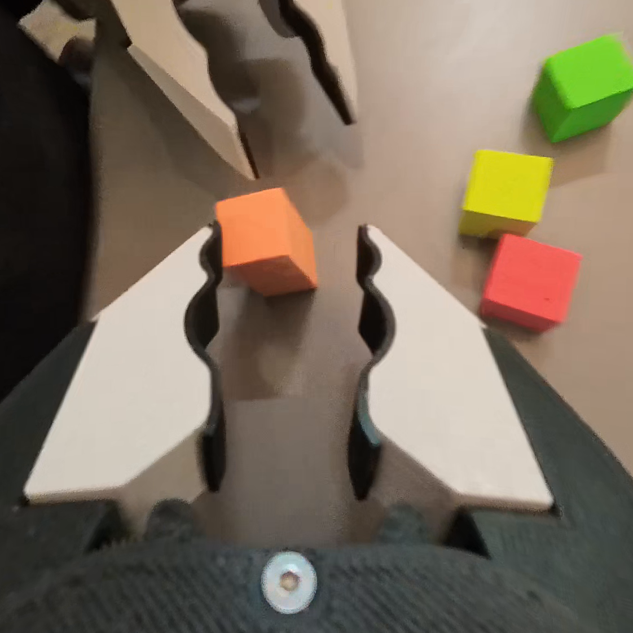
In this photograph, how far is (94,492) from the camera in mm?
64

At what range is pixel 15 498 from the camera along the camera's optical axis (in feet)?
0.205

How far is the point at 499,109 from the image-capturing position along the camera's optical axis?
0.197 meters

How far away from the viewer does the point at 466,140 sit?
198 mm

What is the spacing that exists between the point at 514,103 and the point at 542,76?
0.066ft

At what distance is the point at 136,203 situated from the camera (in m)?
0.228

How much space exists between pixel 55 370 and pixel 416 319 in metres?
0.069

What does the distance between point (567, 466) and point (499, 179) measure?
12.4 centimetres

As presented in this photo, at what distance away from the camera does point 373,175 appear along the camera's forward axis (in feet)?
0.670

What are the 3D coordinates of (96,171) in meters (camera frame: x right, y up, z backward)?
(-0.122, 0.082, -0.237)

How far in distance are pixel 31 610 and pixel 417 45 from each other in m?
0.243

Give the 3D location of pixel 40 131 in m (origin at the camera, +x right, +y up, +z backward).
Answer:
(-0.136, 0.093, -0.208)

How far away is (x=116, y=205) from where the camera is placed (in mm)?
231

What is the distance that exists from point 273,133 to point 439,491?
7.68 inches

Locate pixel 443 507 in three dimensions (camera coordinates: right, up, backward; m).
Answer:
(0.018, -0.026, -0.068)

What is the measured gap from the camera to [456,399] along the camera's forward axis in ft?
0.262

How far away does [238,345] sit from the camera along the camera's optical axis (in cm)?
20.4
